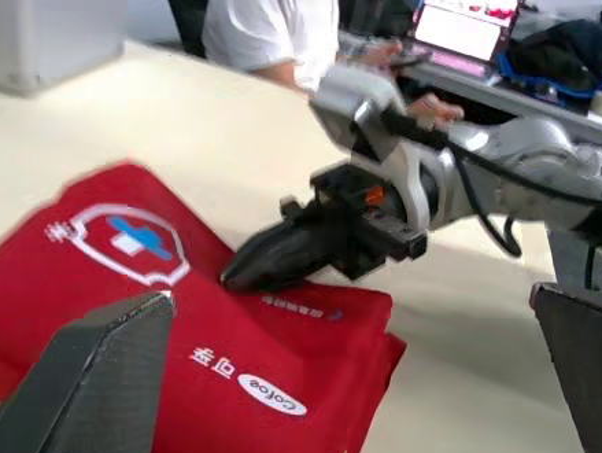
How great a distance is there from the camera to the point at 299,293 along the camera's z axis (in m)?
0.297

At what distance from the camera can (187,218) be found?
0.306 metres

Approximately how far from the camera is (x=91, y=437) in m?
0.066

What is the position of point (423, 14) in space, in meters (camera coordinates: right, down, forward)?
(0.335, -0.579, 1.490)

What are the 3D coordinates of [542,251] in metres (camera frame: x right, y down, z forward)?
(0.222, 0.024, 0.489)

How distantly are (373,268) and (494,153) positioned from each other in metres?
0.102

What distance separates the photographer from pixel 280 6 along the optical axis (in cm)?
102.5

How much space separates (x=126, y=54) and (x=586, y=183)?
24.42 inches

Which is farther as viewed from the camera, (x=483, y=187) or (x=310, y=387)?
(x=483, y=187)

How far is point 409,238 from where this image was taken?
0.947 feet

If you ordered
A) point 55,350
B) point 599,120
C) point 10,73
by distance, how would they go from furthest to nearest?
point 599,120 > point 10,73 > point 55,350

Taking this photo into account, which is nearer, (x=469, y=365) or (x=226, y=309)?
(x=226, y=309)

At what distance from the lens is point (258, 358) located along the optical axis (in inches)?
8.82

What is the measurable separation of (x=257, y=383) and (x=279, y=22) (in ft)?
3.044

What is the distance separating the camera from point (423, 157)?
32.4 cm

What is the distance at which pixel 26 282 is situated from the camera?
0.224m

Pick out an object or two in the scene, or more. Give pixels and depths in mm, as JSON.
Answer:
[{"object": "pouch", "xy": [218, 424], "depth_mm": 190}]

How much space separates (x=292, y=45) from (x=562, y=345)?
1052 mm
